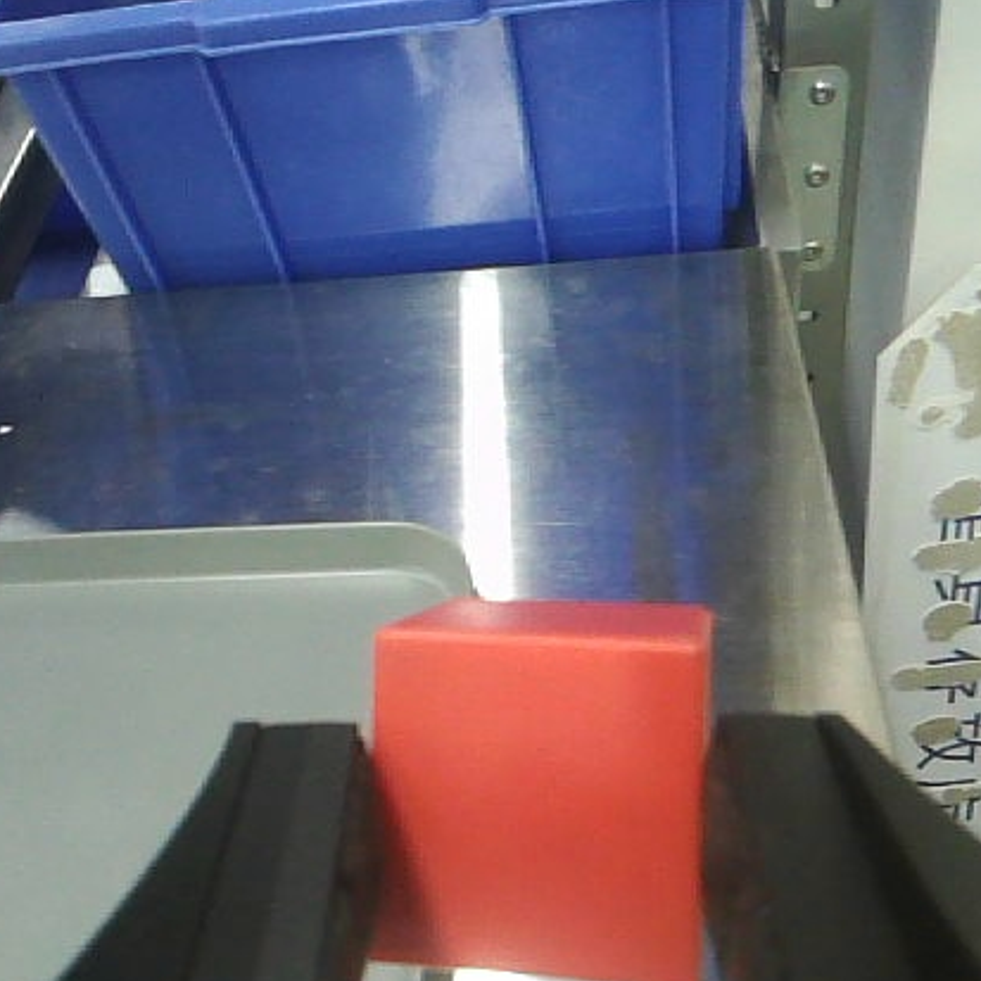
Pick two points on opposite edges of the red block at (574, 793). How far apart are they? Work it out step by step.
Physical span ≈ 3.0 cm
Opposite edges: (380, 789), (700, 797)
Span in the image = sqrt((700 - 380)^2 + (797 - 789)^2) = 320 px
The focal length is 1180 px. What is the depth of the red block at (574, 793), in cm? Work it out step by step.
Distance from the camera = focal length * physical span / span in the image = 1180 * 3.0 / 320 = 11.1 cm
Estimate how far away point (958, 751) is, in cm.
113.0
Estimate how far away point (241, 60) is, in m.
0.54
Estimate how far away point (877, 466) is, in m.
0.91
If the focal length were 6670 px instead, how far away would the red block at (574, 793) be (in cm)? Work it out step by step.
Distance from the camera = focal length * physical span / span in the image = 6670 * 3.0 / 320 = 62.5 cm
